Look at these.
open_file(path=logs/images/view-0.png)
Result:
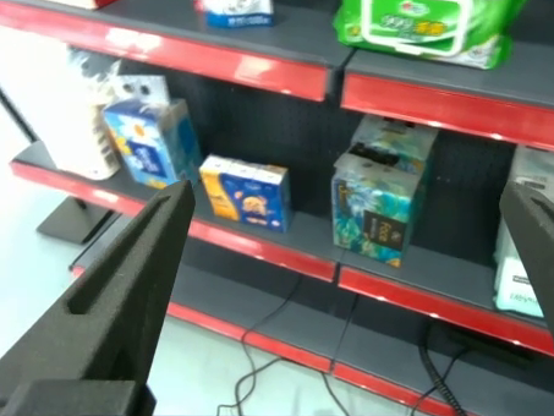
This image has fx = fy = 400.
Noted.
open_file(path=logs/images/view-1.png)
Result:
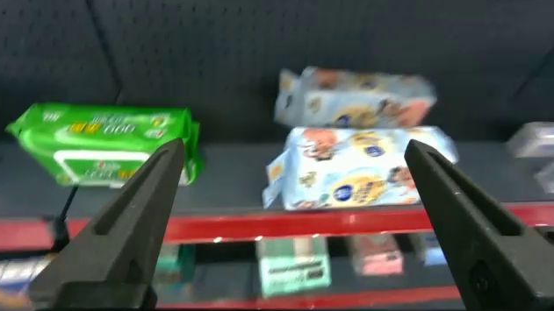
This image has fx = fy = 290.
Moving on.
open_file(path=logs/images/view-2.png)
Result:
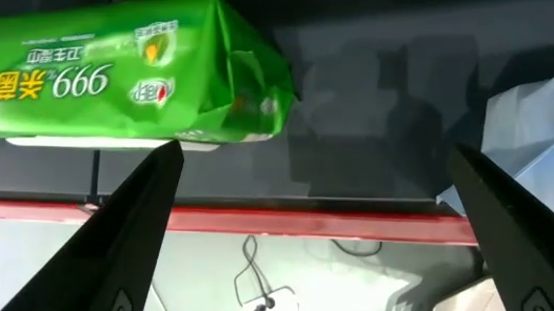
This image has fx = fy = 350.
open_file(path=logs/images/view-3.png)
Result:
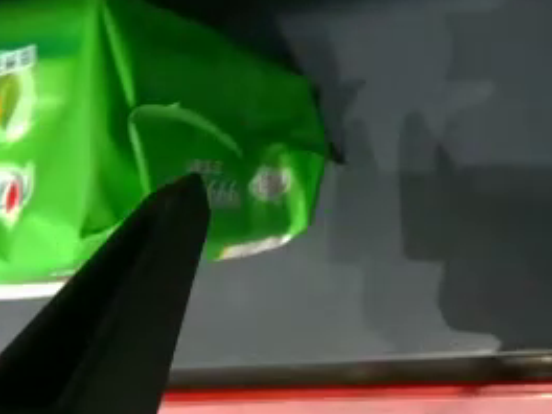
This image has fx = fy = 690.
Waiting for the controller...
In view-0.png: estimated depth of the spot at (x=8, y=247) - 147cm
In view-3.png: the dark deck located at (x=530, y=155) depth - 21cm
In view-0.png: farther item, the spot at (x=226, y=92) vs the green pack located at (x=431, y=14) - The spot at (x=226, y=92)
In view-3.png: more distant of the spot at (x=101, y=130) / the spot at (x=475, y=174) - The spot at (x=475, y=174)
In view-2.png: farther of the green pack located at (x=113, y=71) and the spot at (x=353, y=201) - The spot at (x=353, y=201)
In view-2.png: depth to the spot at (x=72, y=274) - 8cm
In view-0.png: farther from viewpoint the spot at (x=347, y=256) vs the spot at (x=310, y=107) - The spot at (x=310, y=107)
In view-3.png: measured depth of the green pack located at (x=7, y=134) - 18cm
